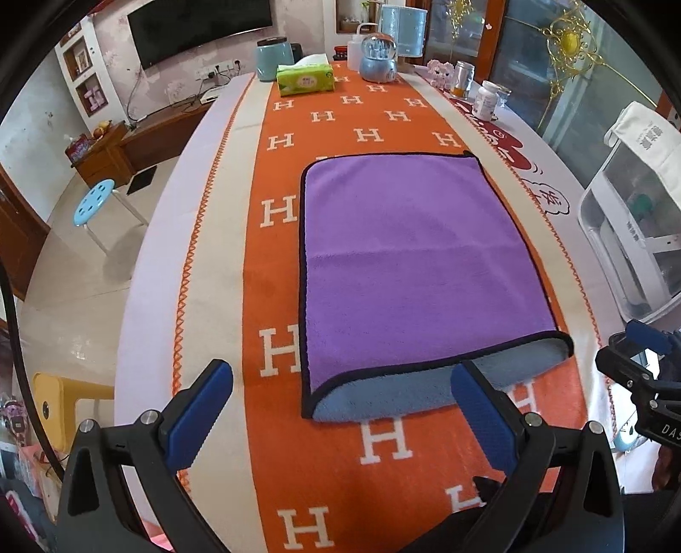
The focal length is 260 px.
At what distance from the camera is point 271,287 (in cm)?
26.4

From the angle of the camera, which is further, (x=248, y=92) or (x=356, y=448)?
(x=248, y=92)

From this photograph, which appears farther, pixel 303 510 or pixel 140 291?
pixel 140 291

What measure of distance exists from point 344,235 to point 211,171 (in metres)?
0.263

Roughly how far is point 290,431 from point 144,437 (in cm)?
16.7

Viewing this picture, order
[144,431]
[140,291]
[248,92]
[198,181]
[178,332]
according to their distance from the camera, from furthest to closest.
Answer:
1. [248,92]
2. [198,181]
3. [140,291]
4. [178,332]
5. [144,431]

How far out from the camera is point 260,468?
18.2 centimetres

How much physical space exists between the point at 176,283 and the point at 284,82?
0.514 meters

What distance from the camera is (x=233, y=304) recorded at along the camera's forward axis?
255mm

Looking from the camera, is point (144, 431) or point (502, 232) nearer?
point (144, 431)

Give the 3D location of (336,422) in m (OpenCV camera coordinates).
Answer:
(-0.002, 0.115, 0.204)

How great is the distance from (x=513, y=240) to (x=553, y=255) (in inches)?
3.27

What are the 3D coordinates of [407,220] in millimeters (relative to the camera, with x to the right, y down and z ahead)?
(80, -81, 296)

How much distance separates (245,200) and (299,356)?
8.76 inches

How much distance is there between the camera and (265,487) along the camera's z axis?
17.4 centimetres

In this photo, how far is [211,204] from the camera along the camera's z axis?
0.324 meters

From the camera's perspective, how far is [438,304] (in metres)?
0.249

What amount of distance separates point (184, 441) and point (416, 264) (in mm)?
256

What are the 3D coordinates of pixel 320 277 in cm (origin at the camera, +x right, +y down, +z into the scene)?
(-1.9, -1.1, 26.3)

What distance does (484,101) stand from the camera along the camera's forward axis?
41.7cm

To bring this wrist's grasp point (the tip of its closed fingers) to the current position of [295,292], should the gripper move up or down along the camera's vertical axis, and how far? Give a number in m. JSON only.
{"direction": "up", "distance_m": 0.031}

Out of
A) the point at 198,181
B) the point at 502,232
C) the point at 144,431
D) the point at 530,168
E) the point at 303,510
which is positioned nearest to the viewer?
the point at 144,431

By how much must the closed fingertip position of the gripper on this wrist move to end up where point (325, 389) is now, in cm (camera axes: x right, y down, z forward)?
(-1.1, 4.4, 6.4)

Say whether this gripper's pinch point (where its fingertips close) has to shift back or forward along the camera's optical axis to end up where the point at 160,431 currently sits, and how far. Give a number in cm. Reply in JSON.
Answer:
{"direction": "back", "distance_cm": 7.3}

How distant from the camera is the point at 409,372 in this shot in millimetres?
210

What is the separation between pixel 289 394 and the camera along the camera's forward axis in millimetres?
215

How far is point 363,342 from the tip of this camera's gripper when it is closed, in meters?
0.105
